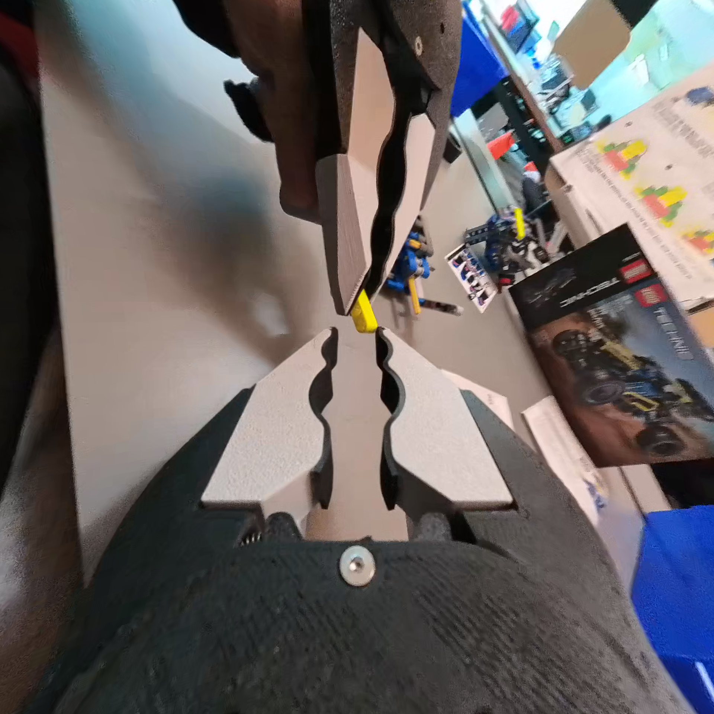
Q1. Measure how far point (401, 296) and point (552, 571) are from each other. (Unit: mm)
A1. My estimate is 229mm.

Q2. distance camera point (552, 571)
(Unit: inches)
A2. 2.1in or so.

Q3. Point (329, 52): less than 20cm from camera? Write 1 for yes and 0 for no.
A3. 1

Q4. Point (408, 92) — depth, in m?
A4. Roughly 0.141m from the viewpoint.

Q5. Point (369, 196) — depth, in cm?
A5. Depth: 12.5cm.

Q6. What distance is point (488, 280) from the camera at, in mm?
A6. Depth: 403mm.

